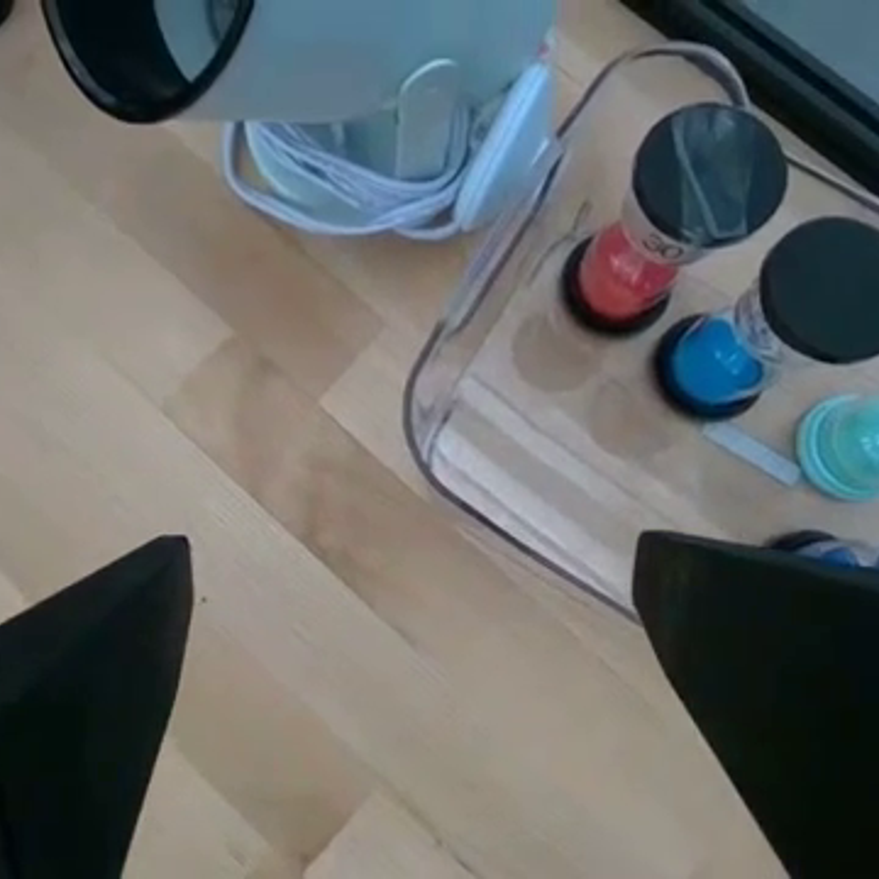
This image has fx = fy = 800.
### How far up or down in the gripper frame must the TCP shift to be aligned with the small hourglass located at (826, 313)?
6 millimetres up

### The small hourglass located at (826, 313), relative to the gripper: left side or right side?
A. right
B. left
A. right

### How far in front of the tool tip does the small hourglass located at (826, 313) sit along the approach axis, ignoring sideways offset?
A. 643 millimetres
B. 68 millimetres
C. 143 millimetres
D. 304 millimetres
C. 143 millimetres

